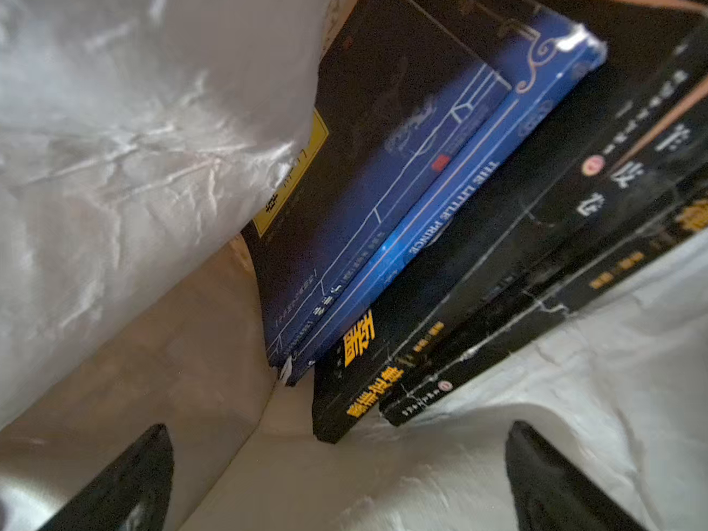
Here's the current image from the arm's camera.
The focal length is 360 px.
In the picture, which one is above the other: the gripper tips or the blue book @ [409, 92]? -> the blue book @ [409, 92]
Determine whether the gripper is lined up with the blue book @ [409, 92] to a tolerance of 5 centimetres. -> nope
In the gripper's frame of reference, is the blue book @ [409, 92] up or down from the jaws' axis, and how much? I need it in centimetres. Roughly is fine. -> 7 centimetres up
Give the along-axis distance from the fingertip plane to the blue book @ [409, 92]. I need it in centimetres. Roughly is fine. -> 12 centimetres
